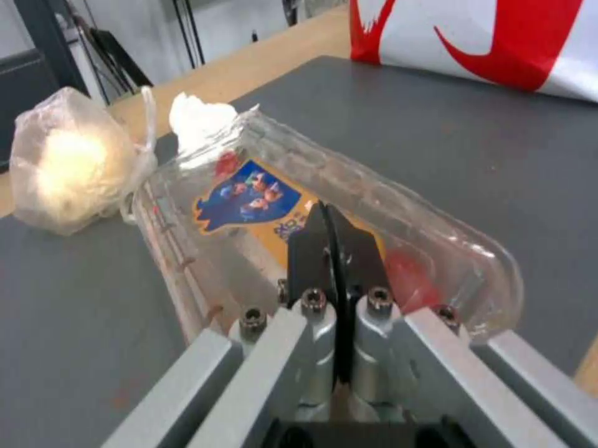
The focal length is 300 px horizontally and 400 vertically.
the depth at the spot at (377,70) (mm)? Return JSON.
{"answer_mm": 372}
Tell me the distance from the viewpoint to the spot at (119,165). I need it in mm. Return JSON.
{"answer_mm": 252}
ok so the spot at (138,233) and the spot at (478,86), which one is further away from the camera in this shot
Return JSON.
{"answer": "spot at (478,86)"}
From this vantage point, how far off is the spot at (45,232) (mm)? Return JSON.
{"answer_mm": 266}
Check whether the distance from the camera to the spot at (170,254) is below 400 mm. Return JSON.
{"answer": true}
In this picture, how far from the camera is the spot at (203,197) (mm)? Return JSON.
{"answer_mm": 253}
Tell me the distance between the spot at (170,254) and the spot at (138,233). I need it in mm. Return JSON.
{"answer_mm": 46}
